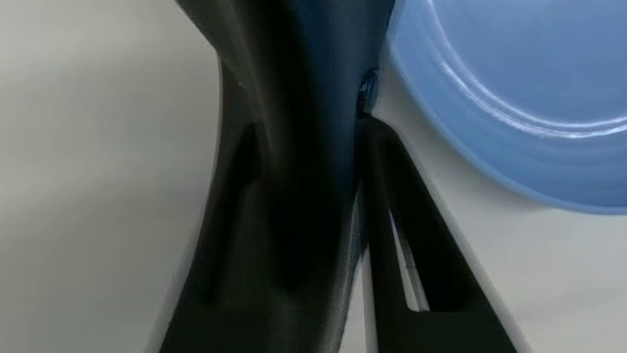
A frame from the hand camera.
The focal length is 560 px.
**Question:** From the camera's point of view, which is nearer: the plate at pixel (x=586, y=62) or the spot at (x=83, y=233)?
**Answer:** the spot at (x=83, y=233)

**Question:** Please tell me whether the spot at (x=497, y=235) or the spot at (x=96, y=104) is farther from the camera.
**Answer:** the spot at (x=497, y=235)

**Question:** Are the camera and the spot at (x=464, y=1) separated by more than 100 mm? Answer yes or no.
**Answer:** yes

**Question:** what's the real distance the spot at (x=464, y=1) to the plate at pixel (x=586, y=62)
**Answer:** 58 mm

